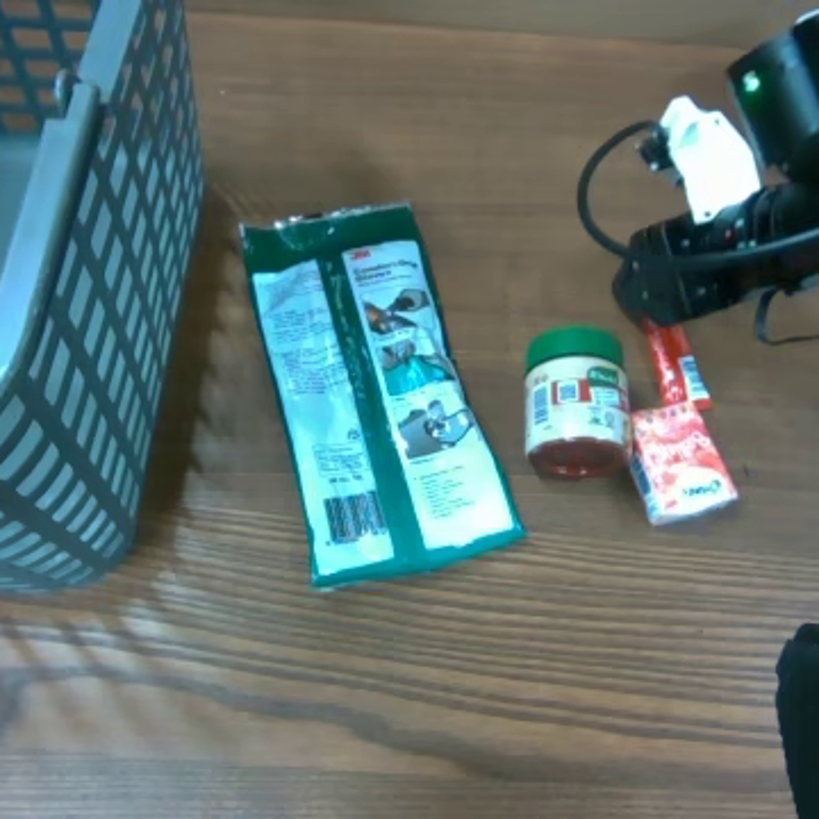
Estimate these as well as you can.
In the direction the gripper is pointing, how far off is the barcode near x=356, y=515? 325 mm
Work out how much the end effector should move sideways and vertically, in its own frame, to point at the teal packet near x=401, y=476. right 4 mm / down 181 mm
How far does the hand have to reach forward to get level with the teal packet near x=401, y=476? 347 mm
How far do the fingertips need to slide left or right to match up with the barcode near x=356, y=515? left 25 mm
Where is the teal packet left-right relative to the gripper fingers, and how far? right 4 mm
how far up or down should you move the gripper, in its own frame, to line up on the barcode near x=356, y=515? down 196 mm
